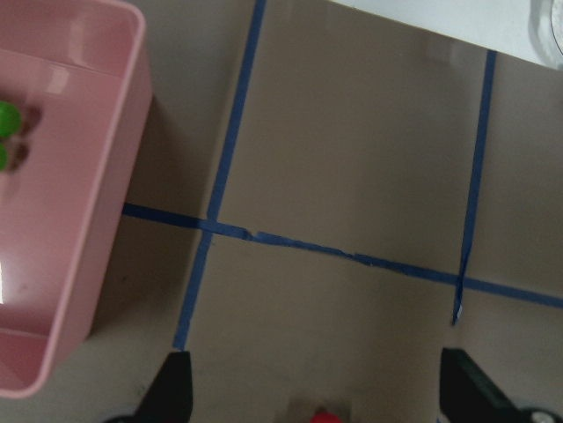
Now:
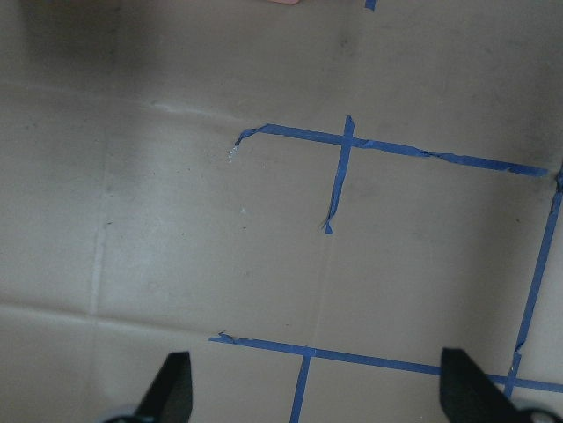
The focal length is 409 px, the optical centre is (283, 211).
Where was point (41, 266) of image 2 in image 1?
out of view
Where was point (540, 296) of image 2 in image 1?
out of view
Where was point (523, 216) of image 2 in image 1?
out of view
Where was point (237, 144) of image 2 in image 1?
out of view
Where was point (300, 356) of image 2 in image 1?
out of view
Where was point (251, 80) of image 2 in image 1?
out of view
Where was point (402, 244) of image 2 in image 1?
out of view
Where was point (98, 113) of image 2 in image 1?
out of view
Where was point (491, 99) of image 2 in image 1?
out of view
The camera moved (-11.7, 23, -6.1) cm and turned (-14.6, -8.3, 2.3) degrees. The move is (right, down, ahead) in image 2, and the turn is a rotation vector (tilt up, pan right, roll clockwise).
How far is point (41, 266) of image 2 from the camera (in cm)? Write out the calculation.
Match in image 1: out of view, so can't triangulate
Estimated depth ≈ 45.5 cm
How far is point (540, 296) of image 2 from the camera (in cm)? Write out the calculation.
Match in image 1: out of view, so can't triangulate
Estimated depth ≈ 45.9 cm
